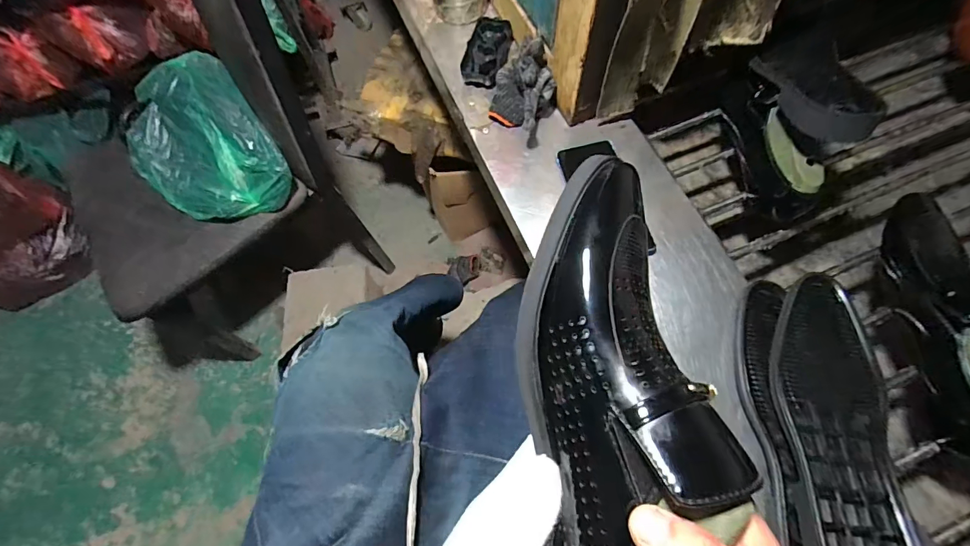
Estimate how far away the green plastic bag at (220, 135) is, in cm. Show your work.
Edges: (169, 59), (271, 213)
Physical span ≈ 34.4 cm
Span in the image = √((271 − 169)² + (213 − 59)²) = 185 px
Focal length ≈ 430 px
Distance = focal length × physical span / span in the image = 430 × 34.4 / 185 = 80.0 cm
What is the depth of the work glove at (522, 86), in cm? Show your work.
Edges: (539, 37), (530, 148)
Physical span ≈ 14.3 cm
Span in the image = √((539 − 530)² + (148 − 37)²) = 111 px
Distance = focal length × physical span / span in the image = 430 × 14.3 / 111 = 55.4 cm
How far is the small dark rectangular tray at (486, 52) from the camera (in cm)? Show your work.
Edges: (499, 18), (475, 86)
Physical span ≈ 10.3 cm
Span in the image = √((499 − 475)² + (86 − 18)²) = 72 px
Distance = focal length × physical span / span in the image = 430 × 10.3 / 72 = 61.5 cm
